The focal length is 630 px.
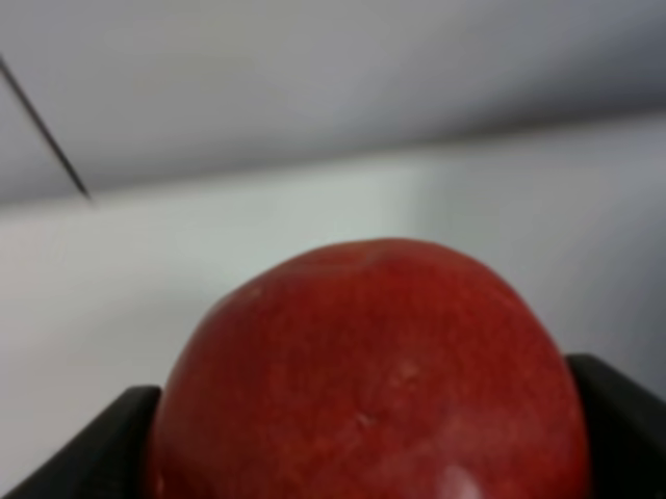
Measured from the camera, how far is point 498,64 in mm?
238

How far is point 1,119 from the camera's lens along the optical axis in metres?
0.22

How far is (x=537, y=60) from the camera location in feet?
0.79
